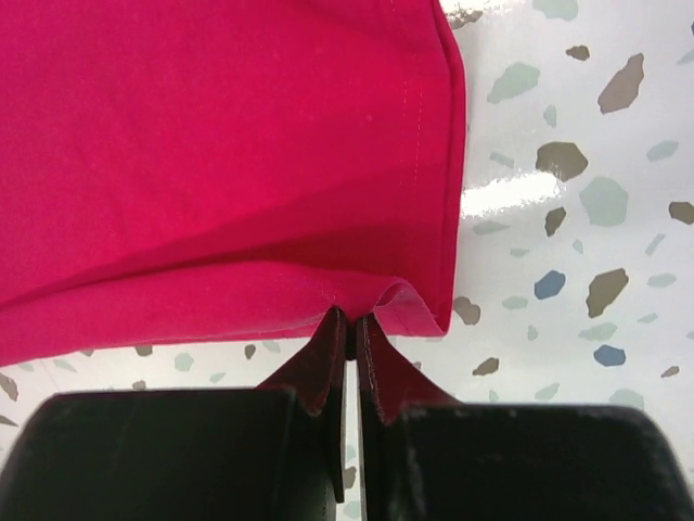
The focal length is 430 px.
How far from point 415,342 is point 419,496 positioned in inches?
7.56

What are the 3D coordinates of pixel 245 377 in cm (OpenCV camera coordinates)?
(-6.3, 6.2, 24.2)

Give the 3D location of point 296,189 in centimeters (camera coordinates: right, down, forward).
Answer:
(-2.7, -3.5, 19.3)

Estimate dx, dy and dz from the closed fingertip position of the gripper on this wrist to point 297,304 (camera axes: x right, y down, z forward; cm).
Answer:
(-2.6, 0.0, 5.4)

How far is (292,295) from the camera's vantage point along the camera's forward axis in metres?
0.20

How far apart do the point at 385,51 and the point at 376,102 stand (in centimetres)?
1.9

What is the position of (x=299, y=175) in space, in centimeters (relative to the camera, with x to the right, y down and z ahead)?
(-2.5, -4.1, 19.1)

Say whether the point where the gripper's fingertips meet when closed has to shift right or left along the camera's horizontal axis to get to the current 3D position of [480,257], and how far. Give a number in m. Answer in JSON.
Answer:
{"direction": "right", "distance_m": 0.060}

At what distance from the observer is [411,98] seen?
0.17m

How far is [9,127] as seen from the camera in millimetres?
200

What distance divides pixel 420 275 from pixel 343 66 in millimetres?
95

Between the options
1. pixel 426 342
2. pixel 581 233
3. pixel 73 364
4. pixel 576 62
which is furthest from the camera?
pixel 73 364

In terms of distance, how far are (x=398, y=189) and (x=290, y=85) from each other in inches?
2.48

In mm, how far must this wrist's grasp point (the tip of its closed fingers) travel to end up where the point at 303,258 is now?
62

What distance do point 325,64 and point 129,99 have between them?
9.1 cm

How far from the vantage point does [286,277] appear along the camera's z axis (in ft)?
0.66

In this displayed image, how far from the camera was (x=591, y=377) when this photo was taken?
0.708 feet

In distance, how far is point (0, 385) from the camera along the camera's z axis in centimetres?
26.9

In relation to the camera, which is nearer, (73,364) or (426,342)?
(426,342)

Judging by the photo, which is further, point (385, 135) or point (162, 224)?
point (162, 224)

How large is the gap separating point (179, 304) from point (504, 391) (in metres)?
0.17

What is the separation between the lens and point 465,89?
0.17 m

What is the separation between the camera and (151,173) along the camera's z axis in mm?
199

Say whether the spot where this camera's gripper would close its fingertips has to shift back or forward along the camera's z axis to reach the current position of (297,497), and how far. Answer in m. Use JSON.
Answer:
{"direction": "back", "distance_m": 0.100}

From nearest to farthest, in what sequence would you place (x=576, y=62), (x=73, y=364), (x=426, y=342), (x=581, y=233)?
1. (x=576, y=62)
2. (x=581, y=233)
3. (x=426, y=342)
4. (x=73, y=364)

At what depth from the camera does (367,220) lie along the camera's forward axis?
0.19m
